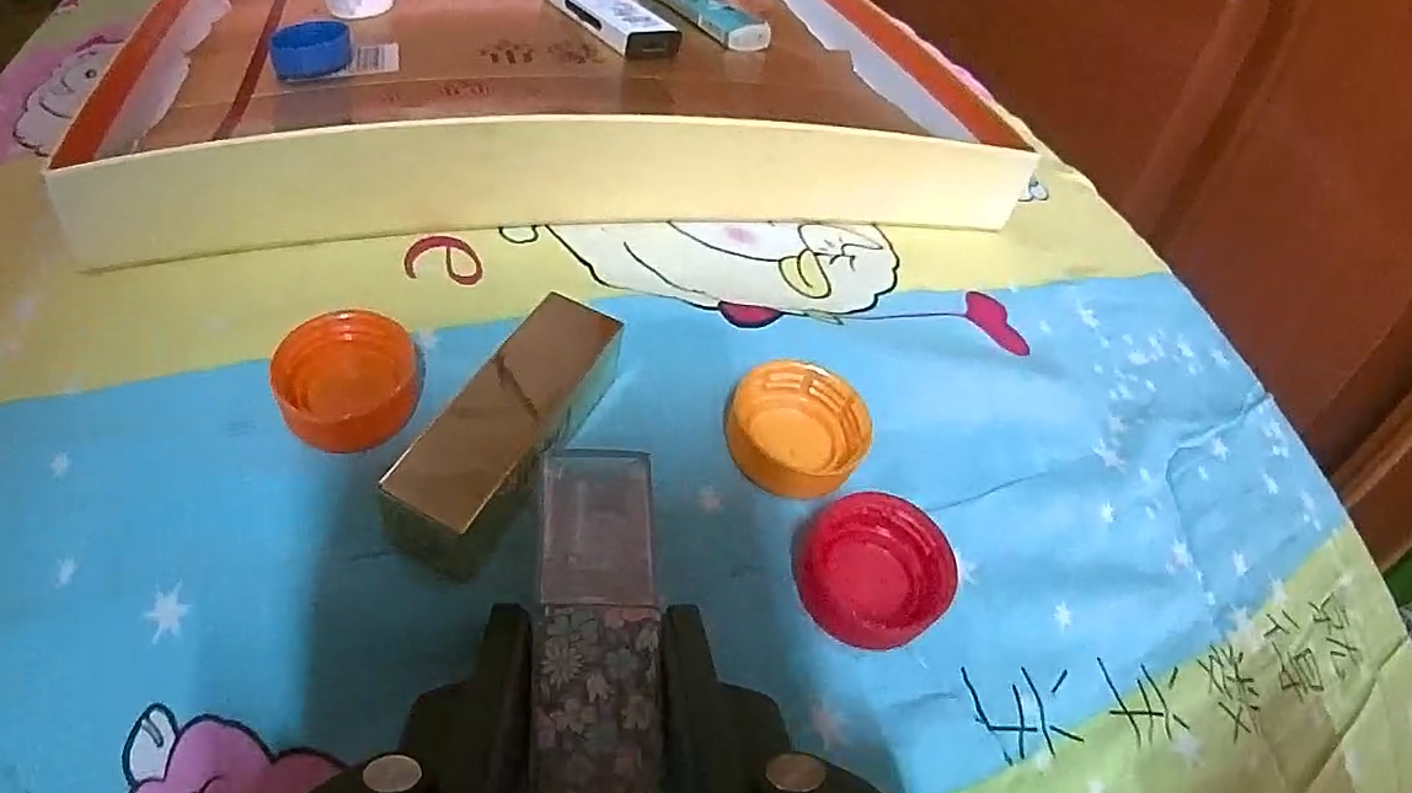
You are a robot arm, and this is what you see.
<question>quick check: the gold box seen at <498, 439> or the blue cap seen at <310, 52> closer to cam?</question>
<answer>The gold box</answer>
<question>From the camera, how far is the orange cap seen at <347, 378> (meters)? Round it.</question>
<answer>0.15 m</answer>
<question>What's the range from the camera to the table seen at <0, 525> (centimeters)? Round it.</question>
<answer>12 cm</answer>
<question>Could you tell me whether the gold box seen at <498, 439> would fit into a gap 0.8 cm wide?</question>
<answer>No</answer>
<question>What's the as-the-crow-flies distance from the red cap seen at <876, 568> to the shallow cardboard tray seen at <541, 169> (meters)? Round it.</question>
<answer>0.12 m</answer>
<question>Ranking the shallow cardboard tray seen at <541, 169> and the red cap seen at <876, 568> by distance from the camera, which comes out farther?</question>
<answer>The shallow cardboard tray</answer>
